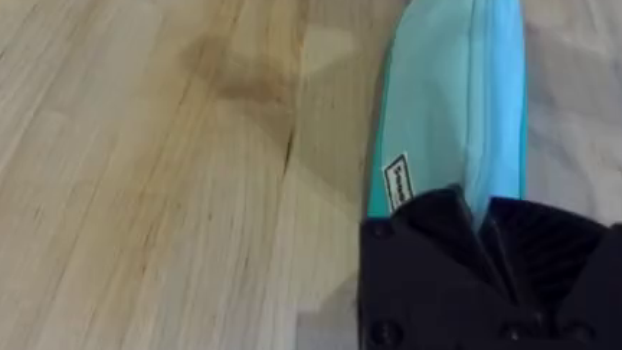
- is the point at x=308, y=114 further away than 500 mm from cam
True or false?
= false
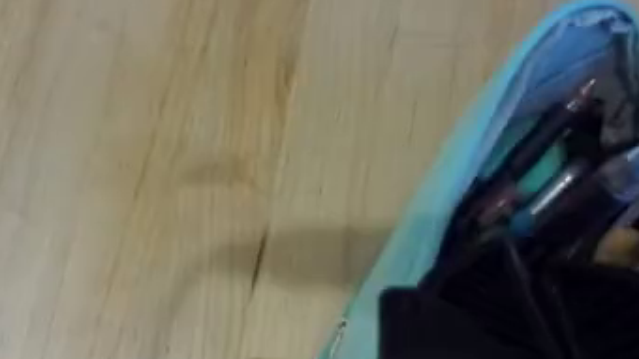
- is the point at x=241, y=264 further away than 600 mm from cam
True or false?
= false
